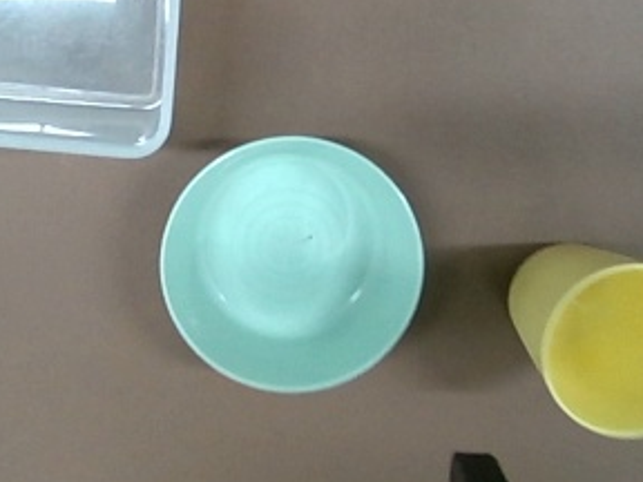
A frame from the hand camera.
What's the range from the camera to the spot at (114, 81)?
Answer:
0.412 m from the camera.
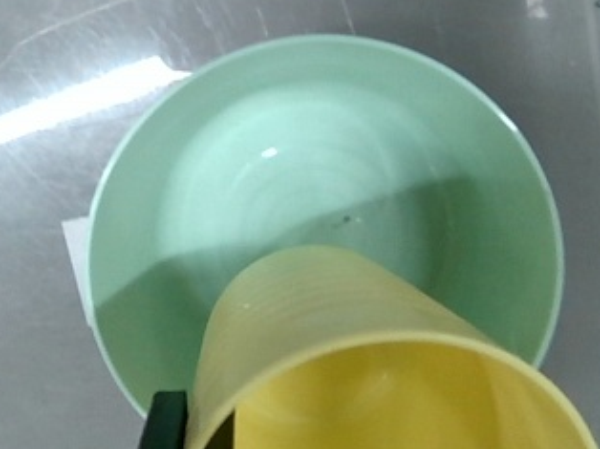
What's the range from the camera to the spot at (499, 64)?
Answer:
0.225 m from the camera.
